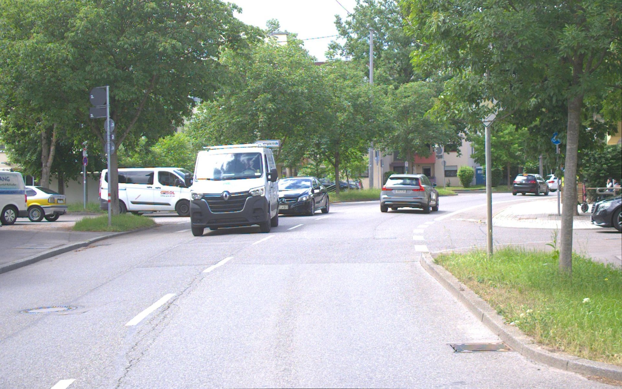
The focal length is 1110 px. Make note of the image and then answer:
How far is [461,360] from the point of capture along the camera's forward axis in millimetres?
8994

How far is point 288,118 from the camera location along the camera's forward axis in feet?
178

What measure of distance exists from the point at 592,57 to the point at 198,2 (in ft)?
82.2

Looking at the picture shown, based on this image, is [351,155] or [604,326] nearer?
[604,326]

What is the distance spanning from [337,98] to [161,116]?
2208 centimetres

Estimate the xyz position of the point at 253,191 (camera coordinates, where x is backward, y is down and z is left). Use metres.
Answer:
(-27.99, 0.01, 1.40)

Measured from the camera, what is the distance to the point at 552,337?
30.3 ft

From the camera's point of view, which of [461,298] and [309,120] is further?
[309,120]

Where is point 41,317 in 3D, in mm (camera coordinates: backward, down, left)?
(-12240, 1387, 2953)

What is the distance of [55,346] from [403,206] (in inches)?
1247

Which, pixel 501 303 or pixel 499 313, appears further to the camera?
pixel 501 303

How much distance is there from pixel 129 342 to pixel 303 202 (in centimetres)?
2921

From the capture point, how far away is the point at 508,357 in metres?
9.11

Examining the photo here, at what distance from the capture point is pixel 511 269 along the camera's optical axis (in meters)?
14.8

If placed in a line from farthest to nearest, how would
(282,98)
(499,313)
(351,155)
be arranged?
1. (351,155)
2. (282,98)
3. (499,313)

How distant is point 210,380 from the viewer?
8.18 metres

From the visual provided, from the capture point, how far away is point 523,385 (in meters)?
8.01

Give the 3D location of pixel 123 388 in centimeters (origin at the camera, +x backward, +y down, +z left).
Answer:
(-782, 138, 131)

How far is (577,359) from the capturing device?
8541mm

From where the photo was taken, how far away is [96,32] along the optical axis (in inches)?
1305

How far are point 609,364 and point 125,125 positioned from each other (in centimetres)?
2942

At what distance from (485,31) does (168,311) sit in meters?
4.62

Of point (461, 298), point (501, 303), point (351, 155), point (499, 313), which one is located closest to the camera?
point (499, 313)
